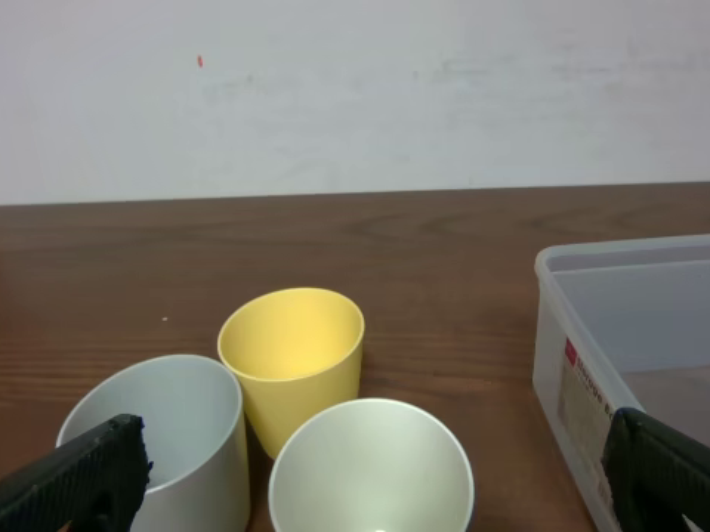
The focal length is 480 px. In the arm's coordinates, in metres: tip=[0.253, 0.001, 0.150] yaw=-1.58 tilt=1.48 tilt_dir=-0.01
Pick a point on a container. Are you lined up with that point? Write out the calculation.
Container: at (685, 325)
Spot straight below the gripper: below the image
Gap right in the image ≈ 0.202 m
Gap up in the image ≈ 0.177 m
Image right, in the arm's axes = (cos(yaw), sin(yaw)) = (cos(-1.58), sin(-1.58)) = (-0.009, -1.000)
Image up, in the arm's axes = (-sin(yaw), cos(yaw)) = (1.000, -0.009)
Move = gap right × image right + gap up × image up = 0.202 × (-0.009, -1.000) + 0.177 × (1.000, -0.009) = (0.175, -0.204) m
New position = tip + move = (0.253, 0.001) + (0.175, -0.204) = (0.428, -0.203) m
Length of the move = √(0.175² + (-0.204)²) = 0.269 m
Lined up (within 0.02 m)? 0.269 ≥ 0.02, so no
